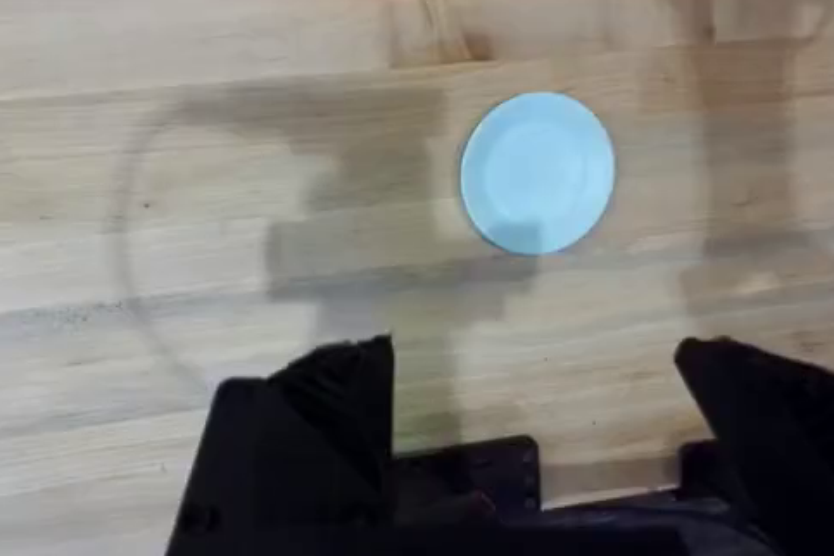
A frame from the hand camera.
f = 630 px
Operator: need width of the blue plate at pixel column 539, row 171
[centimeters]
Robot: 11.5 centimeters
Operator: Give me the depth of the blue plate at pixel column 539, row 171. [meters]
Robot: 0.459 meters
